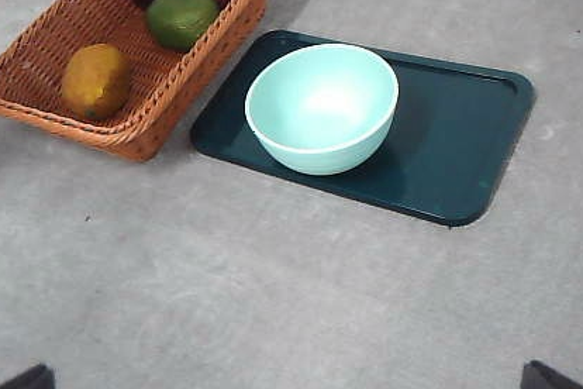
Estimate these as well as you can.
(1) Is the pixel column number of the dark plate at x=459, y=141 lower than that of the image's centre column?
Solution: No.
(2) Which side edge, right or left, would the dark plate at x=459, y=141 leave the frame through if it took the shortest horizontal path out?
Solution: Right.
